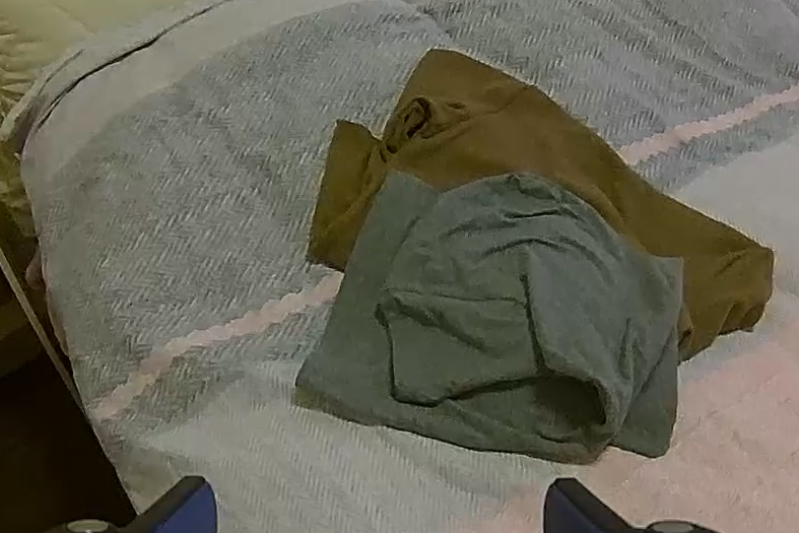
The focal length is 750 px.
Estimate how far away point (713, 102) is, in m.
0.869
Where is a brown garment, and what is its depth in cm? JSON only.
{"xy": [464, 121], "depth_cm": 74.2}
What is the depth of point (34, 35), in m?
0.894
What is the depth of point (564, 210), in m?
0.666
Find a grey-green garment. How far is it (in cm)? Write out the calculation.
Position in the image: (492, 318)
Edges: (345, 273), (677, 353)
Apparent span = sqrt((677 - 345)^2 + (353 - 273)^2) = 342 px
Actual span: about 28.4 cm
Distance = focal length * actual span / apparent span = 750 * 28.4 / 342 = 62.3 cm
